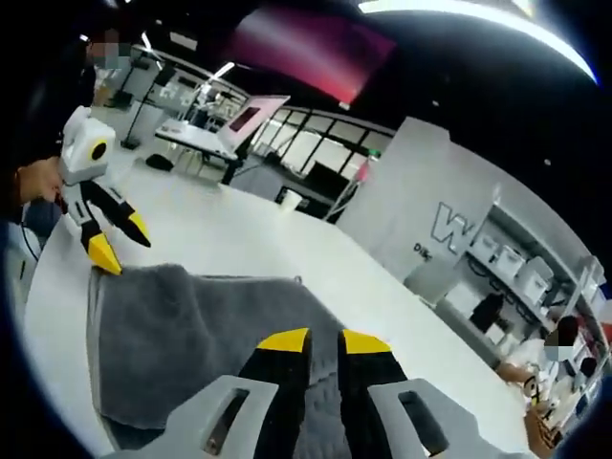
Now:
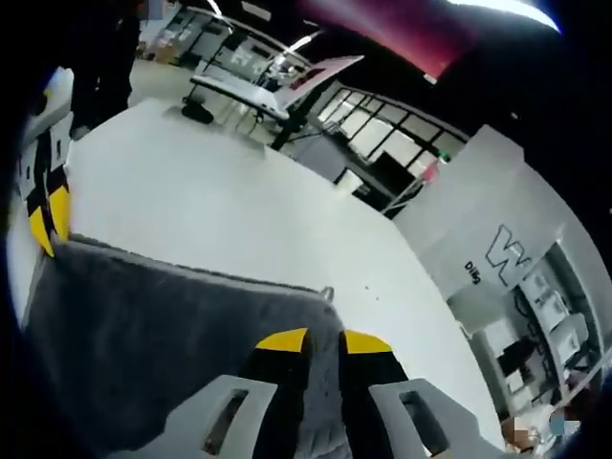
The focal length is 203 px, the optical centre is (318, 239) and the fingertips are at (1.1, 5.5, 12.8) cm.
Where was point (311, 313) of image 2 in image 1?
[297, 305]
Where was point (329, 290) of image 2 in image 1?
[298, 278]
